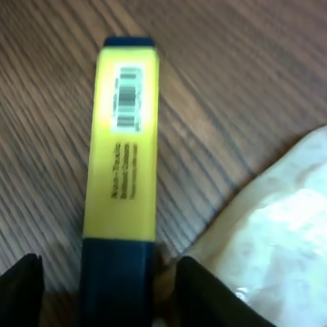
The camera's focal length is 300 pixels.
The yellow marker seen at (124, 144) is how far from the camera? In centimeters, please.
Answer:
10.5 centimeters
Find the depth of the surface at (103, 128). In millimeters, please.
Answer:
106 millimeters
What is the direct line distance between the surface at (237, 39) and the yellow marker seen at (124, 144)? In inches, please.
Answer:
3.0 inches
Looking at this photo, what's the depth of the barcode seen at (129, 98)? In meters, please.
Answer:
0.111 meters
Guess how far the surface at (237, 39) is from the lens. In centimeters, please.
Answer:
14.1 centimeters
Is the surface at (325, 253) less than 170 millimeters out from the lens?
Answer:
yes
